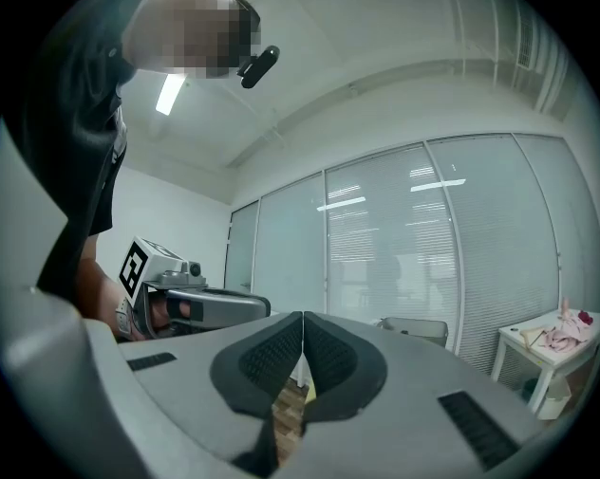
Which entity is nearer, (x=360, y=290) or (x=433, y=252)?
(x=433, y=252)

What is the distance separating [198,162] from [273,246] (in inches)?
90.04

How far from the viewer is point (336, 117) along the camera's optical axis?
1.628 meters

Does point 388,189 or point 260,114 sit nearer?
point 388,189

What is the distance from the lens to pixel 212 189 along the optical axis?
96.80 inches

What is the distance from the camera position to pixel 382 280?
1.028 m

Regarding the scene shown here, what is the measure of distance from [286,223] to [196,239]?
65.08 inches

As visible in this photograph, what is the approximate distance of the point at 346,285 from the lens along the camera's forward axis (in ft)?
3.914

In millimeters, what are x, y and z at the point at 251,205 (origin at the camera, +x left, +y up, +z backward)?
(836, 585, -2357)

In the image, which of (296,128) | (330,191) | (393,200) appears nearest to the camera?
(393,200)

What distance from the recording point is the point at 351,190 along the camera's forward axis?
1338 mm

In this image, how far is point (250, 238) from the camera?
85.06 inches

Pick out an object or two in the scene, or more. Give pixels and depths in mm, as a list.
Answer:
- basket (415, 329): 616 mm

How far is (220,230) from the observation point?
2.533 metres

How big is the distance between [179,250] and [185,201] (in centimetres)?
83.7

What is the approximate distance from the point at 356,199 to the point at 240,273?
6.338 ft

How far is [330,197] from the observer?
4.801 ft

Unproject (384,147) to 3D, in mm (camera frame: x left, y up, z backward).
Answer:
(-841, 922, -1163)
